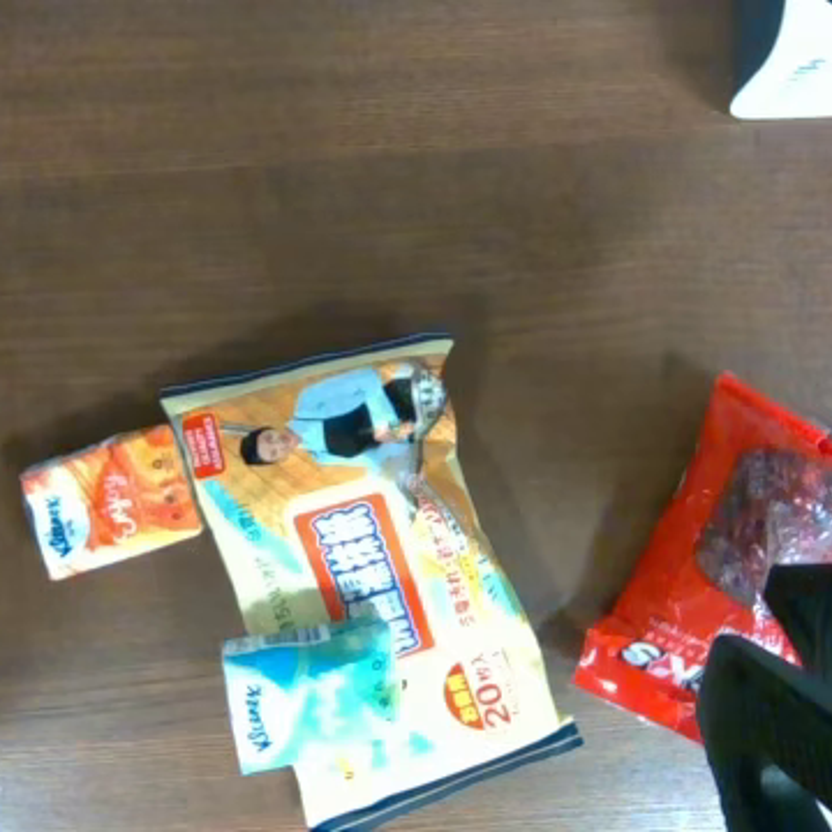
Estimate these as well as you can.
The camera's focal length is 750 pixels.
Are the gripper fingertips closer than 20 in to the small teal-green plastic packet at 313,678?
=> Yes.
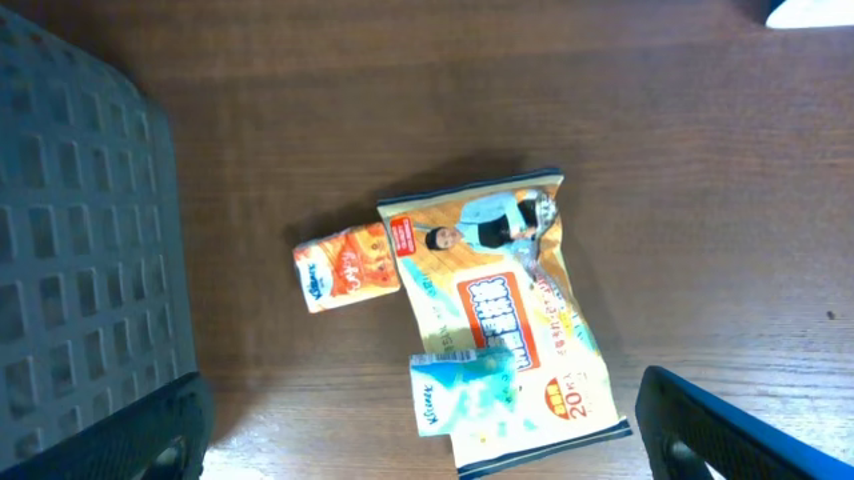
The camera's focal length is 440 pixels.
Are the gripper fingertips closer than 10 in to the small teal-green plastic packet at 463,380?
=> Yes.
